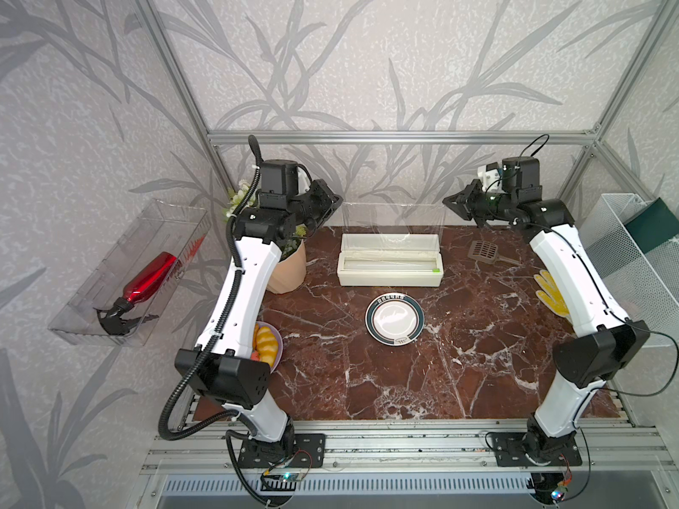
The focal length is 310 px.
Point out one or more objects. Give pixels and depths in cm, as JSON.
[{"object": "brown slotted spatula", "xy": [485, 251], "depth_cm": 112.8}]
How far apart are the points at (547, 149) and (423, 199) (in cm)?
43.9
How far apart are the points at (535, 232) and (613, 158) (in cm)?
58.8
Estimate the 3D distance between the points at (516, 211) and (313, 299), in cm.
69.9
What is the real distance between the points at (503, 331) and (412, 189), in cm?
57.5
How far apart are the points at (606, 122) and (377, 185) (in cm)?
72.1
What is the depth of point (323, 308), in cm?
101.1
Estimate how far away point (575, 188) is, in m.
1.08
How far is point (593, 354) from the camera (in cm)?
45.6
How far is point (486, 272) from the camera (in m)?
1.10
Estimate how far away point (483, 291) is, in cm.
105.2
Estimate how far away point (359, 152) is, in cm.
102.8
